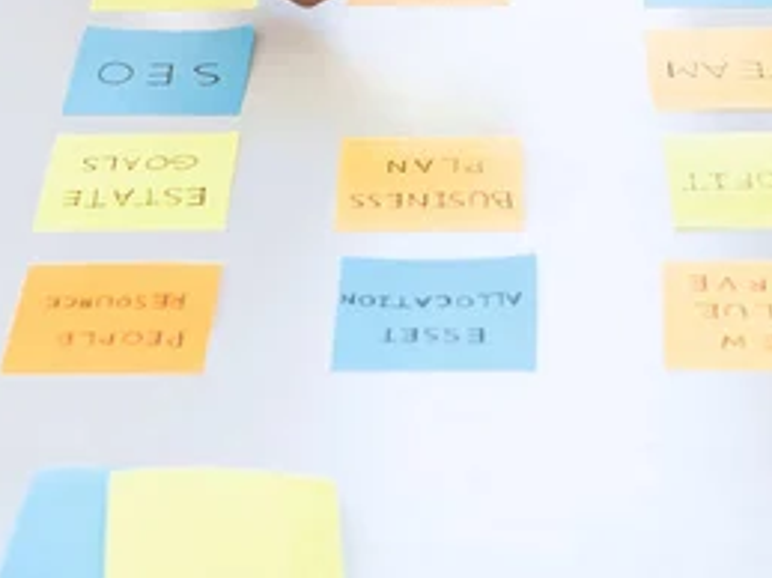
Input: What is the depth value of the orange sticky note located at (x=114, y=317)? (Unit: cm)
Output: Approx. 112.2 cm
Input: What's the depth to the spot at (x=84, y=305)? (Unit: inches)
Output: Approx. 44.4 in
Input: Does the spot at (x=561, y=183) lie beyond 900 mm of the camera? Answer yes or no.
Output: Yes
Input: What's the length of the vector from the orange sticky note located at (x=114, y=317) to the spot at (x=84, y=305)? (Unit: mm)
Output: Approx. 13 mm
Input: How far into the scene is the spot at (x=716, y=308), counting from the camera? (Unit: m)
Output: Approx. 1.123 m
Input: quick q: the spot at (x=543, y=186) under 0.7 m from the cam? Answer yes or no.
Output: No
